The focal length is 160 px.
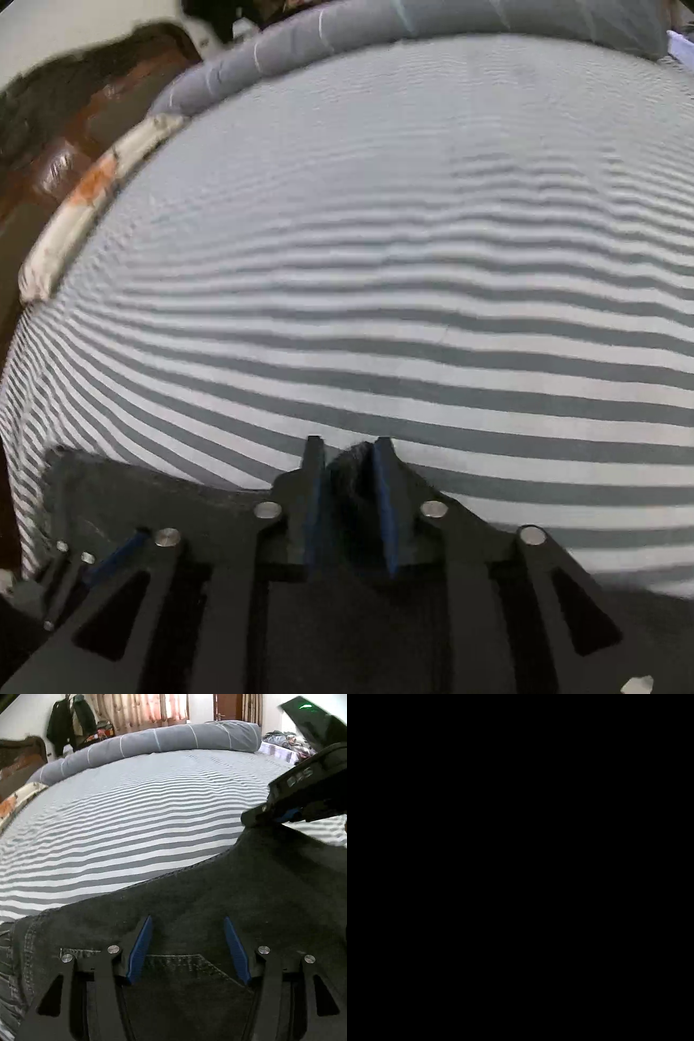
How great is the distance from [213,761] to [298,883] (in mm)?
526

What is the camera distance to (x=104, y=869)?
16.9cm

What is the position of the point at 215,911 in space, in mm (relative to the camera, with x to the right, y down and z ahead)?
(32, 34, 121)

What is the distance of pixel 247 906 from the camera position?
0.120m

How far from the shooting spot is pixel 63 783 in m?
0.598

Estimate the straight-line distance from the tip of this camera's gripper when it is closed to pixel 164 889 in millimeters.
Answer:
30

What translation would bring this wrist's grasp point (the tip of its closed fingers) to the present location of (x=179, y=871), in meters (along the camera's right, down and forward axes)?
(-0.005, -0.036, 0.020)

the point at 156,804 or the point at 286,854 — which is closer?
the point at 286,854

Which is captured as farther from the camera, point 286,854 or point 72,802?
point 72,802

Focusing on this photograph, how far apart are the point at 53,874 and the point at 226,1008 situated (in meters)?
0.231

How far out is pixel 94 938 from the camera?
11.6 centimetres

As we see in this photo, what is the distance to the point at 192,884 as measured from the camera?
139 mm

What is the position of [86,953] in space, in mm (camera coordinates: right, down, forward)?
(-72, 68, 107)

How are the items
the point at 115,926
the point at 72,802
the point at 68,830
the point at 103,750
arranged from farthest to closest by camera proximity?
1. the point at 103,750
2. the point at 72,802
3. the point at 68,830
4. the point at 115,926

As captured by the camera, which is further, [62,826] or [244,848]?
[62,826]

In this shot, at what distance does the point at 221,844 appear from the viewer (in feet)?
0.580

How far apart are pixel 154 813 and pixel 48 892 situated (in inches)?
7.25

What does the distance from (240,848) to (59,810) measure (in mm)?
419

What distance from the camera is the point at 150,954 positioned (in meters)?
0.106

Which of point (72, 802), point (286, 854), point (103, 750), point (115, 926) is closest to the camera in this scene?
point (115, 926)

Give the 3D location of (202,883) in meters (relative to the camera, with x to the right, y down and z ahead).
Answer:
(0.025, 0.013, 0.139)

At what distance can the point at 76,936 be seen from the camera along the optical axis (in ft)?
0.383

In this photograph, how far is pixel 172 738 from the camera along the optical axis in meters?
0.669

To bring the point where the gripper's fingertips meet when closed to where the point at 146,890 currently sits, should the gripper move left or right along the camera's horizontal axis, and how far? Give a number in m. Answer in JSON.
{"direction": "left", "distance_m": 0.034}

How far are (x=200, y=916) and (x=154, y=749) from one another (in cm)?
88.5

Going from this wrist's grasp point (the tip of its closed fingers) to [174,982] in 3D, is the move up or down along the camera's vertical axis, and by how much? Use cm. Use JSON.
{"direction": "down", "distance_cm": 3.7}

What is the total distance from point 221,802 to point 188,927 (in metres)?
0.209
